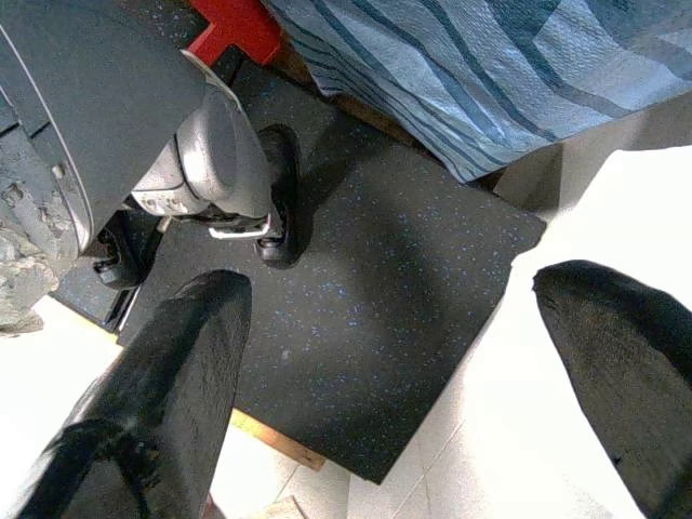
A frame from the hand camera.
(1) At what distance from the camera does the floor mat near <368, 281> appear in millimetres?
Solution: About 640 mm from the camera.
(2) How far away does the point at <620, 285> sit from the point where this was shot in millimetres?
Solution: Somewhere near 77 mm.
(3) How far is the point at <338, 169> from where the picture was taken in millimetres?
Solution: I'd say 620 mm.
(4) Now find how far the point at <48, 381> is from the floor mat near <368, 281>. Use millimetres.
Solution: Around 673 mm.
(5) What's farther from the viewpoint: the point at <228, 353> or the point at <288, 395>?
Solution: Farther: the point at <288, 395>
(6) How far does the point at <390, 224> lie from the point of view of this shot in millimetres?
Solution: Around 625 mm.
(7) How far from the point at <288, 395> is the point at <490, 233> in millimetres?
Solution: 390 mm or so.
